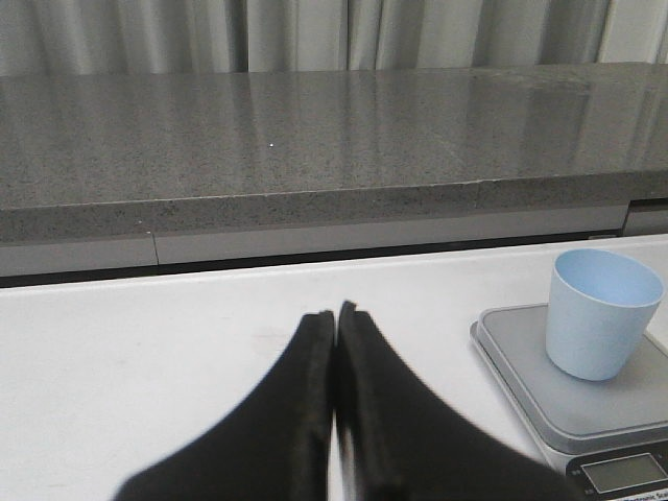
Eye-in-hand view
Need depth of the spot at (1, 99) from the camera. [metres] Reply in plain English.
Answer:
From the lens, the spot at (1, 99) is about 0.871 metres away.
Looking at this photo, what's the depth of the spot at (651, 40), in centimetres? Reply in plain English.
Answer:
The spot at (651, 40) is at a depth of 119.5 centimetres.
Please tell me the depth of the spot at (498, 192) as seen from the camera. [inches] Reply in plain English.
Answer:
The depth of the spot at (498, 192) is 23.7 inches.
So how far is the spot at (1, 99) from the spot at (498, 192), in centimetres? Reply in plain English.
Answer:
The Euclidean distance from the spot at (1, 99) to the spot at (498, 192) measures 82.0 centimetres.
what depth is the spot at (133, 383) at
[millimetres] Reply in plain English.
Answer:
The distance from the camera to the spot at (133, 383) is 445 millimetres.
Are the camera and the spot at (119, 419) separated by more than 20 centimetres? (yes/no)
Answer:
Yes.
